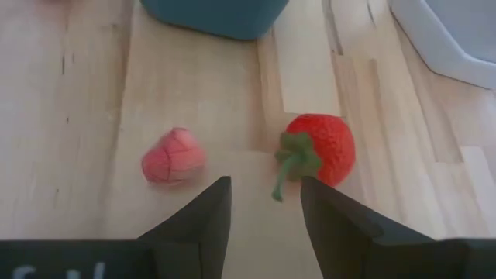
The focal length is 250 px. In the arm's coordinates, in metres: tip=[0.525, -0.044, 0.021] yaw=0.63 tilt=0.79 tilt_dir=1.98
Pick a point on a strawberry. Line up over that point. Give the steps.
Strawberry: at (315, 153)
Going straight down, the gripper lands at: (254, 195)
Offset right in the image ≈ 0.024 m
Offset up in the image ≈ 0.017 m
Image right, in the arm's axes = (cos(yaw), sin(yaw)) = (cos(0.63), sin(0.63)) = (0.808, 0.589)
Image up, in the arm's axes = (-sin(yaw), cos(yaw)) = (-0.589, 0.808)
Move = offset right × image right + offset up × image up = 0.024 × (0.808, 0.589) + 0.017 × (-0.589, 0.808) = (0.009, 0.028) m
Target = tip + move = (0.525, -0.044) + (0.009, 0.028) = (0.534, -0.016) m
Distance to move = √(0.009² + 0.028²) = 0.029 m
Lined up already (within 0.02 m)? 0.029 ≥ 0.02, so no
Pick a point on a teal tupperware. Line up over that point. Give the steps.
Teal tupperware: at (240, 19)
Going straight down, the gripper lands at: (254, 195)
Offset right in the image ≈ -0.015 m
Offset up in the image ≈ 0.091 m
Image right, in the arm's axes = (cos(yaw), sin(yaw)) = (cos(0.63), sin(0.63)) = (0.808, 0.589)
Image up, in the arm's axes = (-sin(yaw), cos(yaw)) = (-0.589, 0.808)
Move = offset right × image right + offset up × image up = -0.015 × (0.808, 0.589) + 0.091 × (-0.589, 0.808) = (-0.066, 0.065) m
Target = tip + move = (0.525, -0.044) + (-0.066, 0.065) = (0.459, 0.021) m
Distance to move = √((-0.066)² + 0.065²) = 0.093 m
Lined up already (within 0.02 m)? 0.093 ≥ 0.02, so no
